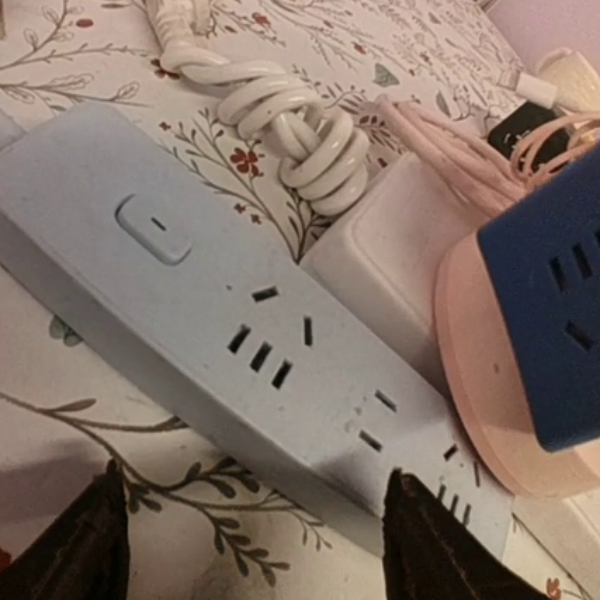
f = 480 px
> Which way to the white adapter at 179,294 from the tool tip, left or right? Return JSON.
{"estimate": "left"}
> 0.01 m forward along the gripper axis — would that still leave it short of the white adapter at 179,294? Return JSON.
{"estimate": true}
